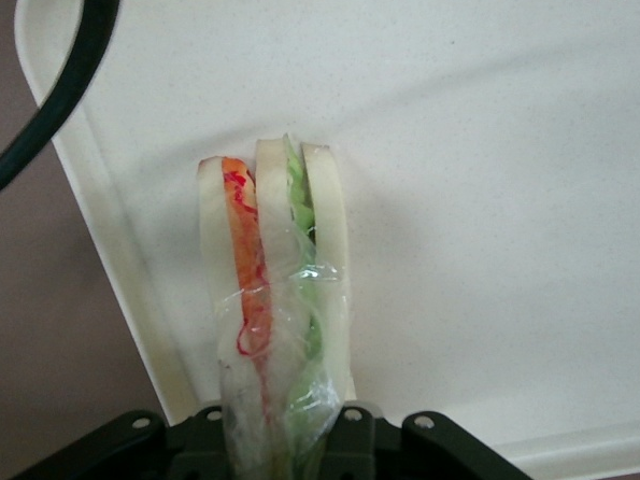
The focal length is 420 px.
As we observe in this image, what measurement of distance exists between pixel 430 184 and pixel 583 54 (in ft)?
0.240

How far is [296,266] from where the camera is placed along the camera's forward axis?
0.127 m

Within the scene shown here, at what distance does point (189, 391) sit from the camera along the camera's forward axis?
7.84 inches

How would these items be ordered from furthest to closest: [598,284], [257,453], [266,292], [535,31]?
[598,284]
[535,31]
[266,292]
[257,453]

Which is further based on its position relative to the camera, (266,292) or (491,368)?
(491,368)

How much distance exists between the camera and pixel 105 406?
0.688ft

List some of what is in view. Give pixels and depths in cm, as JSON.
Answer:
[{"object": "tray", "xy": [497, 200], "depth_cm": 17.1}, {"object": "sandwich", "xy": [271, 287], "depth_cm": 12.2}]

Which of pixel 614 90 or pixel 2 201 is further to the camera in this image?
pixel 2 201

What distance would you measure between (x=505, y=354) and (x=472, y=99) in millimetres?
114

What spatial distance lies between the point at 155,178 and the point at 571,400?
215mm

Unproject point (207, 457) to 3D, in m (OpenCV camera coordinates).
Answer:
(-0.025, 0.048, 0.092)

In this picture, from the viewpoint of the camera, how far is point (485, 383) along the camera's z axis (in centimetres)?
19.3

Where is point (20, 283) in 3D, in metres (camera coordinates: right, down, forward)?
(-0.138, 0.020, 0.194)

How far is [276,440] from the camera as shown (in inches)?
4.01

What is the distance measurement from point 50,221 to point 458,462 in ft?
0.610

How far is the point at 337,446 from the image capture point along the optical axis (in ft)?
0.325

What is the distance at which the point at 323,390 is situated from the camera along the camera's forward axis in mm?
108

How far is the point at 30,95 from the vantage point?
6.74 inches
